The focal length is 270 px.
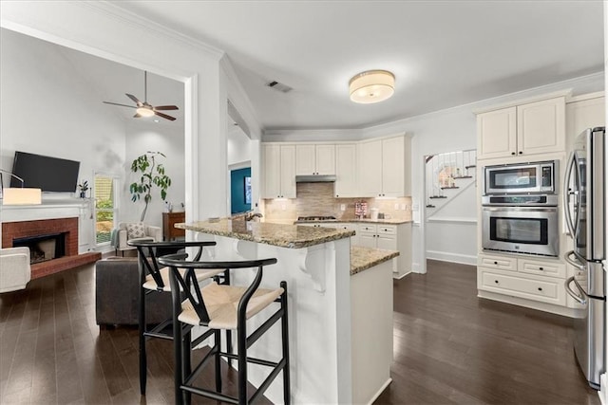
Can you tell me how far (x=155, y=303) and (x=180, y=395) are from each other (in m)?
1.72

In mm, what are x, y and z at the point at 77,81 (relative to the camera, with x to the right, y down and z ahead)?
(-4813, -2583, 5777)

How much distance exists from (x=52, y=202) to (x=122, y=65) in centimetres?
294

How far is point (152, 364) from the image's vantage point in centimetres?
220

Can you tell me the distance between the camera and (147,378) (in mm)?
2033

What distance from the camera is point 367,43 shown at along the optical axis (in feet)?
8.77

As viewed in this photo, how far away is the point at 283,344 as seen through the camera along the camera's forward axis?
152 cm

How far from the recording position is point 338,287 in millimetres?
1442

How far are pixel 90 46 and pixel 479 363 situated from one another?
3881 millimetres

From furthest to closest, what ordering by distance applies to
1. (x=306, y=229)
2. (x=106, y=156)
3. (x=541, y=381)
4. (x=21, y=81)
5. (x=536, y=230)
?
(x=106, y=156), (x=21, y=81), (x=536, y=230), (x=541, y=381), (x=306, y=229)

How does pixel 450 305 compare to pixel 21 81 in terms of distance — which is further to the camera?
pixel 21 81

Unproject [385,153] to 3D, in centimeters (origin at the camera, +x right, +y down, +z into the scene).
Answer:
(153, -93, 513)

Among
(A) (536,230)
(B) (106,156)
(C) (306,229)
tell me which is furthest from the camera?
(B) (106,156)

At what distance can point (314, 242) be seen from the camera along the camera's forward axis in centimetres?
124

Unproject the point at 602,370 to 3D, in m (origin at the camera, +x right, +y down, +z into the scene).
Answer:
(2.04, 1.15, 1.86)

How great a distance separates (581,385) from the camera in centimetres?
190

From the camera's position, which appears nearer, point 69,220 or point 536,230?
point 536,230

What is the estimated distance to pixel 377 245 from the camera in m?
4.86

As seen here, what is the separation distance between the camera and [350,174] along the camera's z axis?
5.58 m

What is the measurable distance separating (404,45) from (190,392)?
10.7 feet

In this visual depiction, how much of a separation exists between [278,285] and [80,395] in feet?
5.14

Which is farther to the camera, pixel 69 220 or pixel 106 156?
pixel 106 156

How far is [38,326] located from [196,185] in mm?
2265
